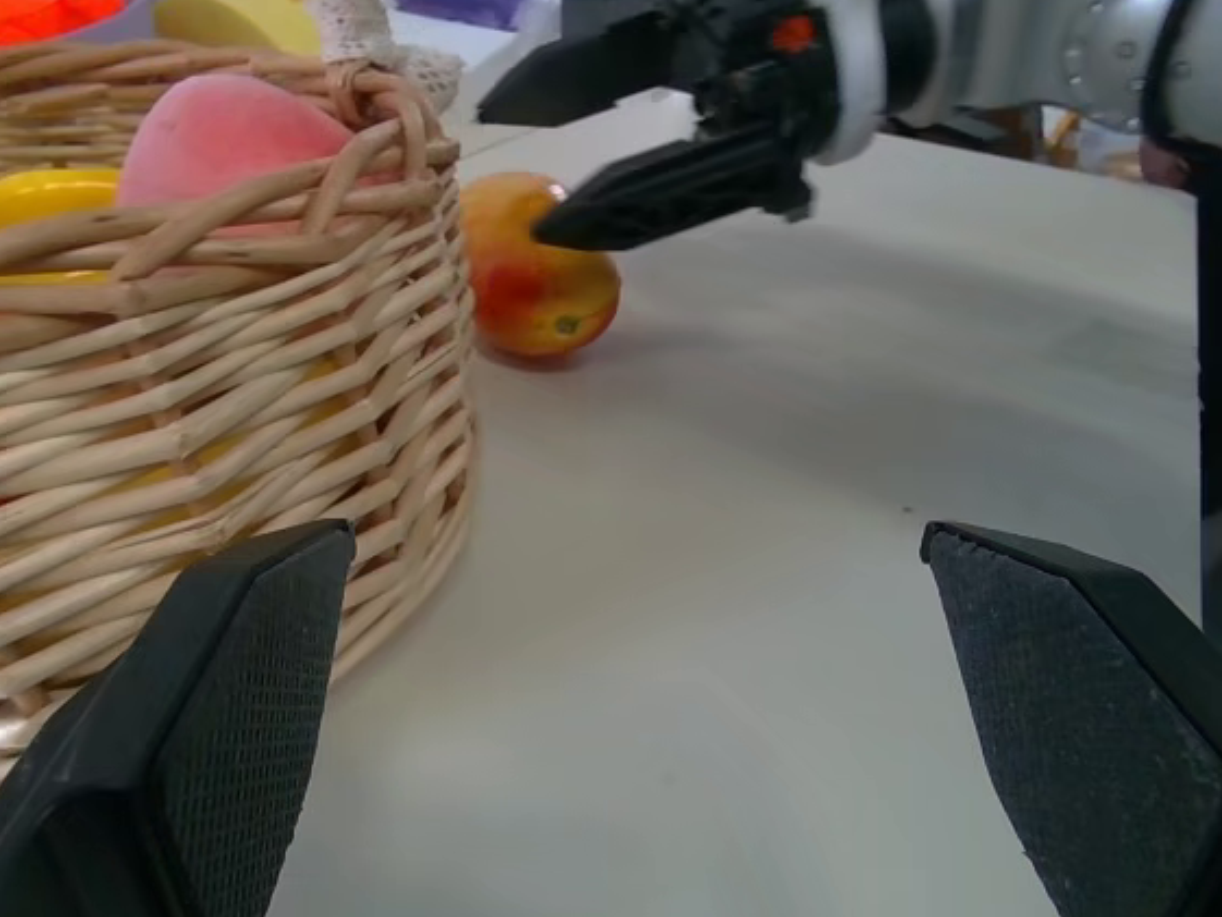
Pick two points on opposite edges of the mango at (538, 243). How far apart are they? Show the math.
Actual size ≈ 6.6 cm
Opposite edges: (528, 173), (556, 363)
Size in the image = sqrt((556 - 528)^2 + (363 - 173)^2) = 192 px
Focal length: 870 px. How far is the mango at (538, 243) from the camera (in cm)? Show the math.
Depth = focal length * actual size / size in the image = 870 * 6.6 / 192 = 29.9 cm
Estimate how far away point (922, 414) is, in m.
0.307
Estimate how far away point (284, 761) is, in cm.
8.2
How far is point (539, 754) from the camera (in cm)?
18.6
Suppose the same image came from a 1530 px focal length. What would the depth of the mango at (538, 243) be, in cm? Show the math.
Depth = focal length * actual size / size in the image = 1530 * 6.6 / 192 = 52.6 cm
